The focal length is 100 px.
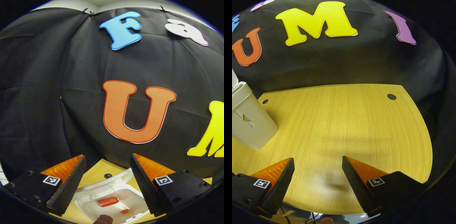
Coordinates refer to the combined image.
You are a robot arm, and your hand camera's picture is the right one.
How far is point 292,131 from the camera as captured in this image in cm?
39.7

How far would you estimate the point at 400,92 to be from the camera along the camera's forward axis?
1.854 feet

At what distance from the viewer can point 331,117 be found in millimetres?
451

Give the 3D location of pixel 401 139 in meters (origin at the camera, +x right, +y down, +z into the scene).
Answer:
(0.249, 0.120, 0.352)

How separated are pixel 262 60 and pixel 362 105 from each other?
670mm

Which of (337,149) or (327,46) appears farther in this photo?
(327,46)

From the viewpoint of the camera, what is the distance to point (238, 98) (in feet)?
0.58

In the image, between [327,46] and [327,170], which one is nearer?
[327,170]

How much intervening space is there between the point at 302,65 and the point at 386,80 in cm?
52.1

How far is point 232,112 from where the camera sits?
16.5cm

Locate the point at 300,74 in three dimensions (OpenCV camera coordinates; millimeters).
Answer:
(-248, -267, 528)

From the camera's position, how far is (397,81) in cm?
56.0

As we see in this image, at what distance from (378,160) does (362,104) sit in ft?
1.01

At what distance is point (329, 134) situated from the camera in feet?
1.27

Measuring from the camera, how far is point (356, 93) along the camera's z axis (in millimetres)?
572

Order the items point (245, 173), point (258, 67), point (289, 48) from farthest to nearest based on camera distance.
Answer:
point (258, 67) > point (289, 48) > point (245, 173)

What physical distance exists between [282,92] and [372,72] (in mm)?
658
